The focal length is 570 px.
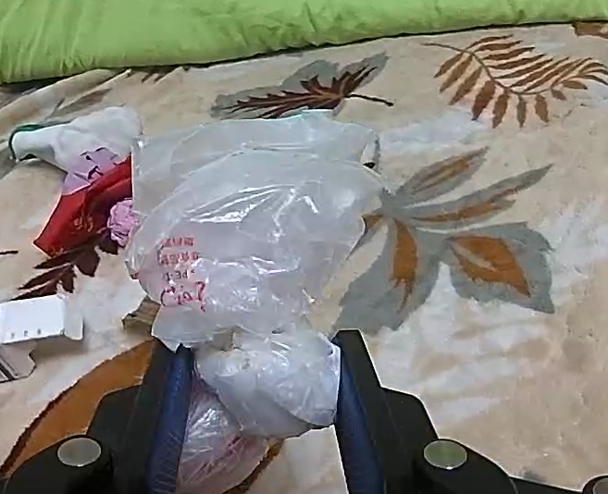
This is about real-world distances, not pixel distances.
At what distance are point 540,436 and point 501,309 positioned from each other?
0.228ft

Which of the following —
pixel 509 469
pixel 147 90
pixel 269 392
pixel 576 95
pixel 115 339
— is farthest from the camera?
pixel 147 90

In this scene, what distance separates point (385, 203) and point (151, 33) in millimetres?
340

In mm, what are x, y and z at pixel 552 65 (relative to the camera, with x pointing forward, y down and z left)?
(393, -135, -194)

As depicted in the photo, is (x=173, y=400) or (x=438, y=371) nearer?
(x=173, y=400)

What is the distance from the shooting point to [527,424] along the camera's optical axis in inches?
7.96

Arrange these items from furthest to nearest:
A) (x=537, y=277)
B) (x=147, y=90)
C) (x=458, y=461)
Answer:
(x=147, y=90) > (x=537, y=277) > (x=458, y=461)

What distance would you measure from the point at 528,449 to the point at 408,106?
27.0 centimetres

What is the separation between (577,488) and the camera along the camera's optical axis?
6.91 inches

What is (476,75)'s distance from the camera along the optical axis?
41.1 cm

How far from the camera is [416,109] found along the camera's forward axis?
0.393m

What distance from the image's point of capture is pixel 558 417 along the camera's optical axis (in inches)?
7.88

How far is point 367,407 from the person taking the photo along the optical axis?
0.097m

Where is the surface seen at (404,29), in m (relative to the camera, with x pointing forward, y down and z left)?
(0.483, -0.195, -0.094)

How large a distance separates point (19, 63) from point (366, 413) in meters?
0.610

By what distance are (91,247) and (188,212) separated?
25.7 centimetres

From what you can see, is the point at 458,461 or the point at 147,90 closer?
the point at 458,461

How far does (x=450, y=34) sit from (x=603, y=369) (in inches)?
14.12

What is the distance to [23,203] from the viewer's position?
0.384 meters

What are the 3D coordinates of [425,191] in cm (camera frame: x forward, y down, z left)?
(32.6, -3.2, -7.1)

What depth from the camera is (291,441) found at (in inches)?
8.66

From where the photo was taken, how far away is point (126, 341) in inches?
11.17

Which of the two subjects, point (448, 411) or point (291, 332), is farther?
point (448, 411)
